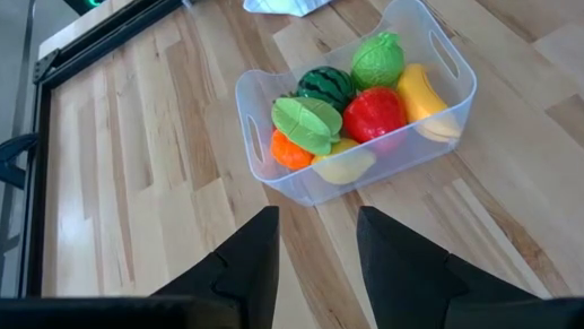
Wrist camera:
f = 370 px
**Question:** What's the camera depth reading for the point at (446, 9) in meters?
**Answer:** ~0.415 m

**Question:** Along the viewing direction, how far away is the point at (504, 59) in meters?
**Answer:** ~0.360 m

**Question:** Along the viewing direction, how far away is the point at (352, 209) in meters?
**Answer:** ~0.349 m

**Question:** What is the depth value of the point at (5, 72) in meters?
**Answer:** ~2.671 m

**Question:** Estimate how far the point at (352, 209) lies from the point at (471, 268) in the physical scene. Give it in meters.
**Answer:** ~0.281 m

**Question:** What is the distance between the camera and the point at (471, 268) in meters?
**Answer:** ~0.069 m

**Question:** camera to the point at (184, 109) distance pls
Give it in meters.
**Answer:** ~0.504 m

